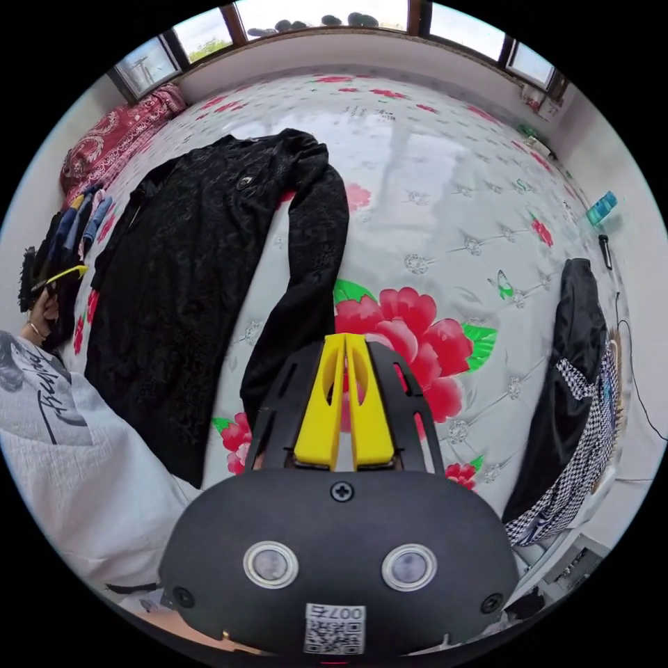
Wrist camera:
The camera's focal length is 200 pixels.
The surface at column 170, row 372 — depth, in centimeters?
about 21.1 cm

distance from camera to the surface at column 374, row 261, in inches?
about 8.8 in

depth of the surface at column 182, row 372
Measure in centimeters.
about 21.1 cm

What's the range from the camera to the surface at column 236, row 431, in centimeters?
about 20.3 cm

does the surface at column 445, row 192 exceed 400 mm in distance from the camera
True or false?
false

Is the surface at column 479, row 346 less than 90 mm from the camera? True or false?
false

